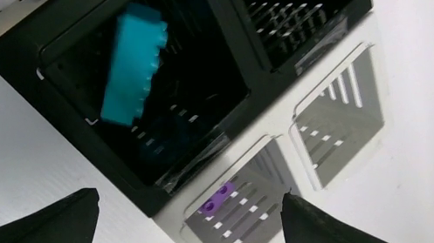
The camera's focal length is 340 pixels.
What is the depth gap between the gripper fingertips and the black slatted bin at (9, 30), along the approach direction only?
0.028m
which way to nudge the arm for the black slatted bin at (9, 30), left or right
left
